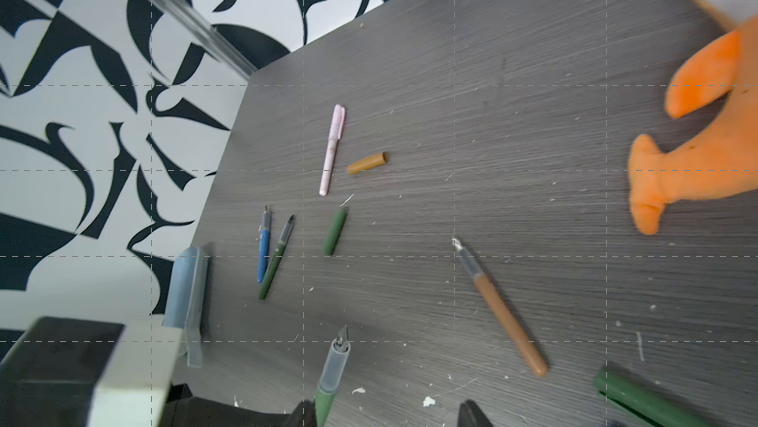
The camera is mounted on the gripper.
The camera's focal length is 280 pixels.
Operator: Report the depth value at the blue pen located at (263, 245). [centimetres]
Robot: 43.6 centimetres.
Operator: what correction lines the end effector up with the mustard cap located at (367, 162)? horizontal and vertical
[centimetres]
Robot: 2.2 centimetres to the left, 1.9 centimetres up.
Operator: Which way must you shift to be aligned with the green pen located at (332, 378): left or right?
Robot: Left.
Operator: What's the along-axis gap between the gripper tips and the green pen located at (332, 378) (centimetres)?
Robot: 4.7 centimetres.
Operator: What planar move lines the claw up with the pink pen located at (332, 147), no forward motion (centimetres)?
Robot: 7.5 centimetres to the left, 2.7 centimetres up.
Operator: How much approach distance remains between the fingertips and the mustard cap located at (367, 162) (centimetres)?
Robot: 30.7 centimetres.
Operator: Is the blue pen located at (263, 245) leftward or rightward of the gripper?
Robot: Left.
